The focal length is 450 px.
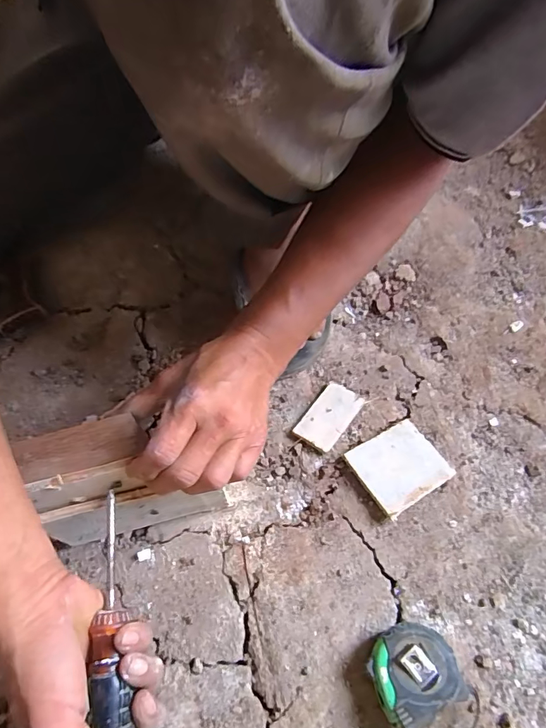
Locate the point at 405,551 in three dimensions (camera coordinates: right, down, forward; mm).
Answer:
(126, 179, 396)

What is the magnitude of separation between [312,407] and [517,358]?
0.235m

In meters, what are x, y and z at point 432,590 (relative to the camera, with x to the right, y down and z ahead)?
(0.147, 0.209, 0.378)

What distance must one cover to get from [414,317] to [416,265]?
0.070 meters

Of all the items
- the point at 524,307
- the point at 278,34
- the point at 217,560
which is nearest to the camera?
the point at 278,34

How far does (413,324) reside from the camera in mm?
534

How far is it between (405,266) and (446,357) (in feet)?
0.427

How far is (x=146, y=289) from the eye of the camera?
586 mm

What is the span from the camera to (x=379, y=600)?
0.371 meters

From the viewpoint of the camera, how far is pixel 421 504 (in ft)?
1.375

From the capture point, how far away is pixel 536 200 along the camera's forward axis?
2.093ft

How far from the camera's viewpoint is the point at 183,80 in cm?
17.2

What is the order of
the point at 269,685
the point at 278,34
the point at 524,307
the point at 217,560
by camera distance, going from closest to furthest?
the point at 278,34, the point at 269,685, the point at 217,560, the point at 524,307

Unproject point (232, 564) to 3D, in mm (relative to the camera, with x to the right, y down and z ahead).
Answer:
(-37, 189, 392)

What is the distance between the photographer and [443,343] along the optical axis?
0.514 meters

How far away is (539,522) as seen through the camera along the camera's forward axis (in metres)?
0.405

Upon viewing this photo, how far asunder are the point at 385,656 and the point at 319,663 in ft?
0.191

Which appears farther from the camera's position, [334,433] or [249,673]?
[334,433]

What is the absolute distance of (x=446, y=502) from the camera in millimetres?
419

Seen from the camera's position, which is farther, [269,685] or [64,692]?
[269,685]

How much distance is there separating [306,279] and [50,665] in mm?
325

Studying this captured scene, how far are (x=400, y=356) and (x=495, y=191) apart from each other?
0.302 metres

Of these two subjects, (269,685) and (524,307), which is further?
(524,307)
